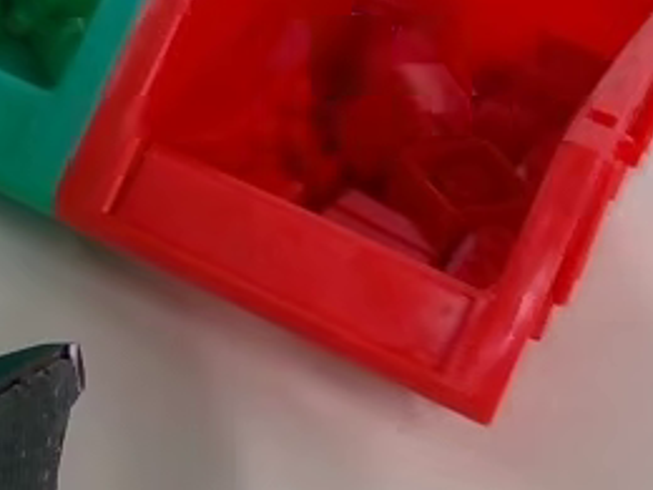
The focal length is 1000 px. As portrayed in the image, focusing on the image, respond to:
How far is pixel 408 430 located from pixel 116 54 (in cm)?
11.8

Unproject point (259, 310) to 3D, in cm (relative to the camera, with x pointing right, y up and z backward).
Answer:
(-1.6, -1.6, -24.4)

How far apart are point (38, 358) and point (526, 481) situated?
0.170 metres

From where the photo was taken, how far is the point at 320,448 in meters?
0.237

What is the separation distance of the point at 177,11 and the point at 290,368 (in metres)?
0.094

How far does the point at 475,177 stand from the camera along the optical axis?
0.945 ft

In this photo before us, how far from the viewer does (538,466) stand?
243 millimetres

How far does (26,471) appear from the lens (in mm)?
88

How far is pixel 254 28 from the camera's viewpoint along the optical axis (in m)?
0.281

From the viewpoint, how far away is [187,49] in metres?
0.254

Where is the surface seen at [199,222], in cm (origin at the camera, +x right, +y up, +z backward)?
(-3.1, 0.5, -24.7)

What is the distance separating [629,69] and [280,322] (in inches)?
4.51

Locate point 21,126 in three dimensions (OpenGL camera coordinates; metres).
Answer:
(-0.077, 0.030, -0.257)

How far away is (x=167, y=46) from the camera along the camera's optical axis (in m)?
0.246

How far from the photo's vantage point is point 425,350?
0.758 feet

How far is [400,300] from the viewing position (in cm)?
23.4

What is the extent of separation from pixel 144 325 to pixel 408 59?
111 mm

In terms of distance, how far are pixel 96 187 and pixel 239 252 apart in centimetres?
3.9
